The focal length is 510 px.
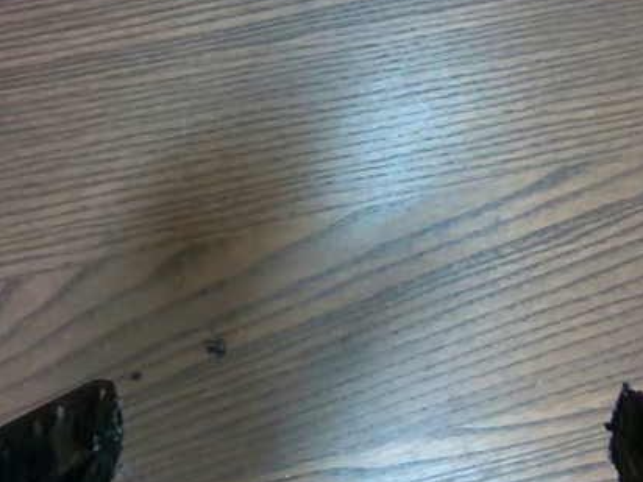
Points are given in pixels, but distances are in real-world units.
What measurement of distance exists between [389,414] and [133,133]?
0.593ft

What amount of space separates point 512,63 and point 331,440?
0.20 metres

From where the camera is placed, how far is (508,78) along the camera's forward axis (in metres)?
0.23

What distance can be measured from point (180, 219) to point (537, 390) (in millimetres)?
197

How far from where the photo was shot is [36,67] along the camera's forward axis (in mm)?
234

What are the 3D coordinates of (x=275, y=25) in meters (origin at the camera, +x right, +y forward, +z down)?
(-0.020, 0.230, -0.097)

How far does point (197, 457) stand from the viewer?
0.842 ft

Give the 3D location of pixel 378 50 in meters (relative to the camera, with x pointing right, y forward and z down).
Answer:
(0.027, 0.231, -0.088)

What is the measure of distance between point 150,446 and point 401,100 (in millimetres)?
205

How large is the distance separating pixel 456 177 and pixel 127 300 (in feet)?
0.54

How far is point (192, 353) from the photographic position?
9.83 inches

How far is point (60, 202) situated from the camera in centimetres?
24.1

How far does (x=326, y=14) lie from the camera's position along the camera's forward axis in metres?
0.23

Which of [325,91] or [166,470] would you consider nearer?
[325,91]

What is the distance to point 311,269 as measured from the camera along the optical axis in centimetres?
24.4

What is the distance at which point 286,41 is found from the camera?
9.10 inches

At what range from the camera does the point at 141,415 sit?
25.4cm

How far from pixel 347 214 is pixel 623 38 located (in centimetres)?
15.9

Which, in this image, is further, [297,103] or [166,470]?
[166,470]

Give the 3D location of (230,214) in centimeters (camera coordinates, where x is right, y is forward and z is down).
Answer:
(-4.1, 24.1, -1.2)
